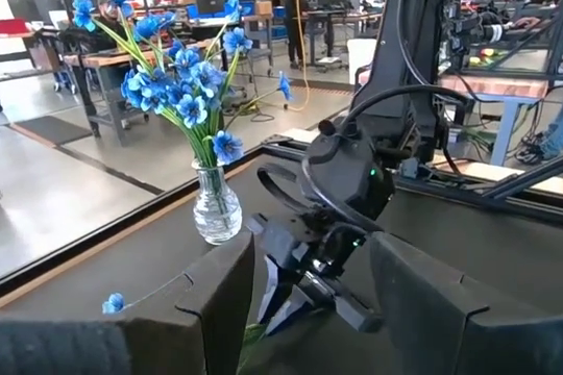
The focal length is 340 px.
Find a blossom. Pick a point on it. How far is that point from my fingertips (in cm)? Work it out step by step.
Where the fingertips would meet: at (317, 249), depth: about 11.0 cm
Blossom: at (228, 150), depth: about 35.9 cm
Forward = object depth - fingertip depth = 35.9 - 11.0 = 24.9 cm
Right of the fingertips: about -7.1 cm
Down from the fingertips: about -6.2 cm
Straight-line distance = sqrt(forward^2 + right^2 + down^2) = sqrt(24.9^2 + (-7.1)^2 + (-6.2)^2) = 26.6 cm
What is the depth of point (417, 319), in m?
0.076
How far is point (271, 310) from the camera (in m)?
0.374
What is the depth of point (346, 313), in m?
0.309
